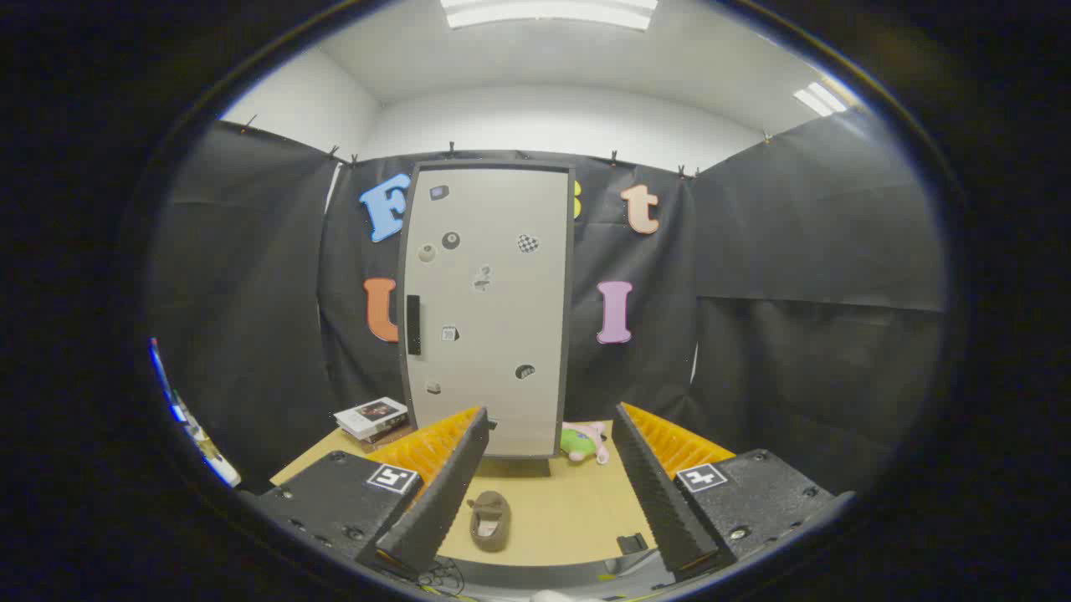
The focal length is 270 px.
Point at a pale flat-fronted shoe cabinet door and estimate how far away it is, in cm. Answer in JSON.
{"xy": [485, 309], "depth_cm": 55.1}
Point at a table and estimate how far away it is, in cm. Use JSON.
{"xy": [569, 510], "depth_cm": 49.9}
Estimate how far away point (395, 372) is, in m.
1.02
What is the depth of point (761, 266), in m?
0.80
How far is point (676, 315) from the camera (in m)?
1.19
